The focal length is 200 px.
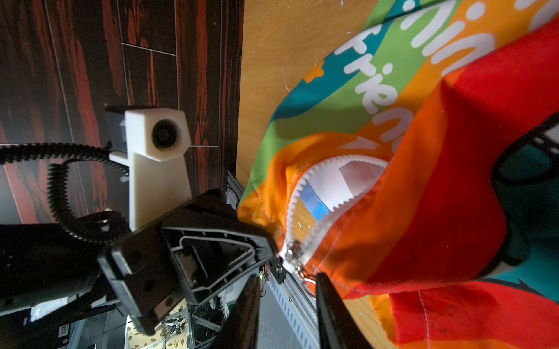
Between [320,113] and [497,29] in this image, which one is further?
[320,113]

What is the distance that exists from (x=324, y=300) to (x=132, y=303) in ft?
0.419

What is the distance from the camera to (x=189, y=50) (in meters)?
0.526

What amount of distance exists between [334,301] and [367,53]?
156 millimetres

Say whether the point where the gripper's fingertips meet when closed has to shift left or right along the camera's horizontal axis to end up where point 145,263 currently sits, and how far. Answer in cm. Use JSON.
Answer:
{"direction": "left", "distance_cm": 8.9}

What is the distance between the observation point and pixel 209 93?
584 millimetres

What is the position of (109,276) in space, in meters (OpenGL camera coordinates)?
(-0.114, -0.063, -0.125)

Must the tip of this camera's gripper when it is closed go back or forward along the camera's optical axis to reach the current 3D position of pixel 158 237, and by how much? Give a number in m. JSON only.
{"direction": "forward", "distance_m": 0.040}

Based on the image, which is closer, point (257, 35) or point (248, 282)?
point (248, 282)

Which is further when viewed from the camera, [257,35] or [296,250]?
[257,35]

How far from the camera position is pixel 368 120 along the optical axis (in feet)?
0.498

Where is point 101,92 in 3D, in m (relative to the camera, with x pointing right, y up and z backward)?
(-0.437, 0.177, -0.463)

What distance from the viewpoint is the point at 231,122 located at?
64.1 cm

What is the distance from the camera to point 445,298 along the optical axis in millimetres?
146

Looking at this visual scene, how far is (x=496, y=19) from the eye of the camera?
101 millimetres

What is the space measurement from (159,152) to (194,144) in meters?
0.511

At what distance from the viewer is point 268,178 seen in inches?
5.21

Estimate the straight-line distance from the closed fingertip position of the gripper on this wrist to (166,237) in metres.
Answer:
0.091

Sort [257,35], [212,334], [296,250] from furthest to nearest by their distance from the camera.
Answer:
[257,35], [296,250], [212,334]

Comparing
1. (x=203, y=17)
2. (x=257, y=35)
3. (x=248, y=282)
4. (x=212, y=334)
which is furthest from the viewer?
(x=203, y=17)

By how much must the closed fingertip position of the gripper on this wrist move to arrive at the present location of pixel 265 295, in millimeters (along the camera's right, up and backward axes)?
(-44, -217, -355)

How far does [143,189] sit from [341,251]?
143 millimetres

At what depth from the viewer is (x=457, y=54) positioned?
11.4 centimetres

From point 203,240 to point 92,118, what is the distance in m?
0.544

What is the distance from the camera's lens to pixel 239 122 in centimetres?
56.1

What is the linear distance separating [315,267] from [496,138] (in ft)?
0.361

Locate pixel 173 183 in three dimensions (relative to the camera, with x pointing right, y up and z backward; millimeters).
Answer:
(-93, -9, -161)
